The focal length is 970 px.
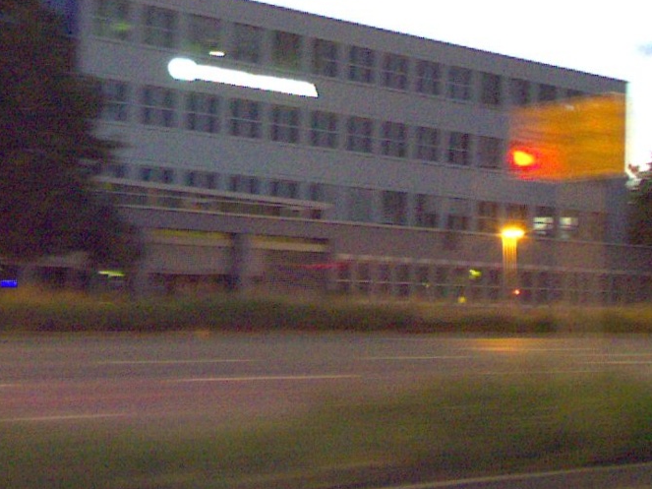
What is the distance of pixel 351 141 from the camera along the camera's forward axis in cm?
6194

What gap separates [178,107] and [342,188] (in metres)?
10.9

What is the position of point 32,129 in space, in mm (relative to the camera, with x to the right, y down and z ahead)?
(-8555, -3319, 27637)

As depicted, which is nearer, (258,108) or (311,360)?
(311,360)

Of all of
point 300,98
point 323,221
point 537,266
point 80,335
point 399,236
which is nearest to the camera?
point 80,335

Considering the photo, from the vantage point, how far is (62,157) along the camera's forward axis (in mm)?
27323

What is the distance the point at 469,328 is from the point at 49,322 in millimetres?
13864

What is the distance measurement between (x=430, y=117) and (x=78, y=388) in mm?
46948

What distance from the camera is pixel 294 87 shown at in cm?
5133

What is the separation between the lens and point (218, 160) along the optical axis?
1887 inches

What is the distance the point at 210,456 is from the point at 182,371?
9337 millimetres

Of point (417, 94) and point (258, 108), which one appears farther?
point (417, 94)

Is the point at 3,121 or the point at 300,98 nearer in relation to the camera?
the point at 3,121

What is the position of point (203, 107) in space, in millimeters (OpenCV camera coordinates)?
(-6027, -6435, 47539)

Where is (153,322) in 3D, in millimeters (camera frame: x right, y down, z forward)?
(-4459, 1954, 24981)

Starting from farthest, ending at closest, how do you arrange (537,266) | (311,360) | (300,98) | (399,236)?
1. (537,266)
2. (300,98)
3. (399,236)
4. (311,360)

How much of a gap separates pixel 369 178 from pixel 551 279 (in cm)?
1109

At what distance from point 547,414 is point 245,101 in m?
42.5

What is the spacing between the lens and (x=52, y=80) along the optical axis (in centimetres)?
2803

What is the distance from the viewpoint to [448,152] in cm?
5902

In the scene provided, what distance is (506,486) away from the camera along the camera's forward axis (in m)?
7.20

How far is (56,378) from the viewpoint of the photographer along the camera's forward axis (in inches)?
546

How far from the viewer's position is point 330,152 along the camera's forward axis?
52947mm
